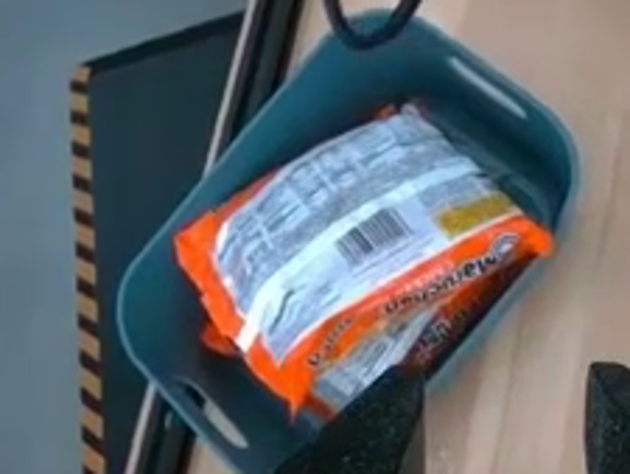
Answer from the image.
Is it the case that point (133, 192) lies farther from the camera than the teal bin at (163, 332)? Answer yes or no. yes
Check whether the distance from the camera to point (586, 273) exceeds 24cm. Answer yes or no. yes
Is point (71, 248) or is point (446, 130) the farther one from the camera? point (71, 248)
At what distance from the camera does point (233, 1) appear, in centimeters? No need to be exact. 161cm
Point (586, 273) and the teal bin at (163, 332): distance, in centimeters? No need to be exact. 21cm
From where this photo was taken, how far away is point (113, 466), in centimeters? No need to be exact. 145cm
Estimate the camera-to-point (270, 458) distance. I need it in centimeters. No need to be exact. 40cm
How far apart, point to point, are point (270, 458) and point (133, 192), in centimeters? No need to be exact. 121cm
